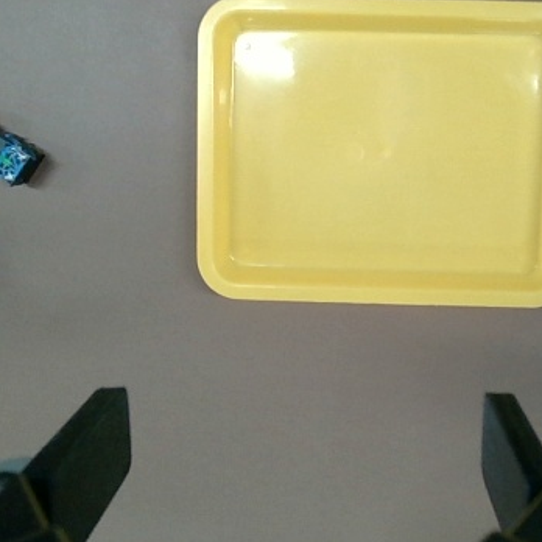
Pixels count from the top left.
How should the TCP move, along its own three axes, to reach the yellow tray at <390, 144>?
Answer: right by 5.0 centimetres / up by 5.3 centimetres / forward by 39.7 centimetres
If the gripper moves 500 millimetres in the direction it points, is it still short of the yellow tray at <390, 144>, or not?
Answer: no
